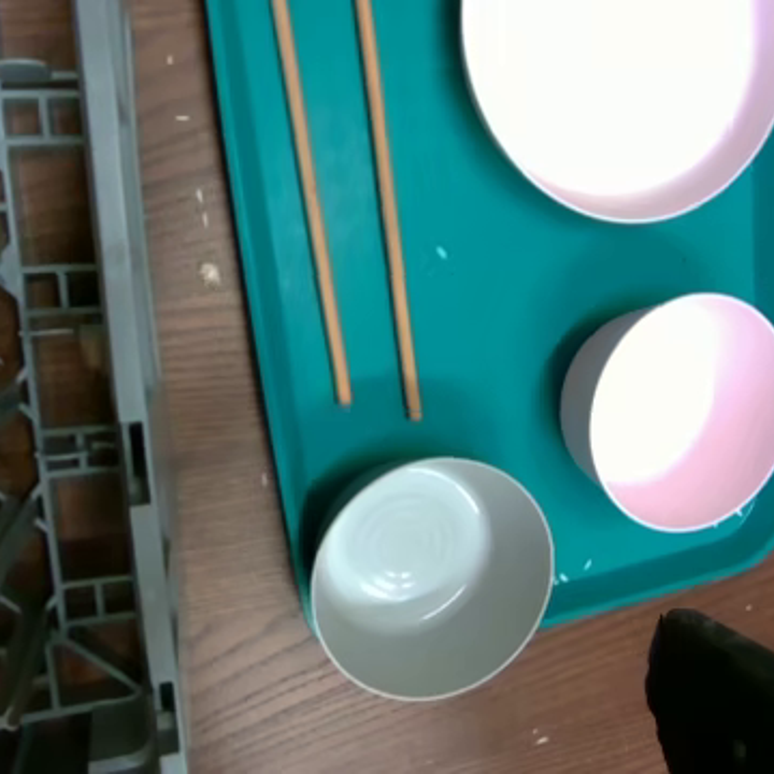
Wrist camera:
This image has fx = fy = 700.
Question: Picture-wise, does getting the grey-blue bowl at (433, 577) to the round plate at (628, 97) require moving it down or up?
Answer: up

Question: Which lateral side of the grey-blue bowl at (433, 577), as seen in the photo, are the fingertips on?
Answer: left

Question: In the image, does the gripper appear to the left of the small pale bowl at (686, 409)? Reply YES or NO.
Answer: YES

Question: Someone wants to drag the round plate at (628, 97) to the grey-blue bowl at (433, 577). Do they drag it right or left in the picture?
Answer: left

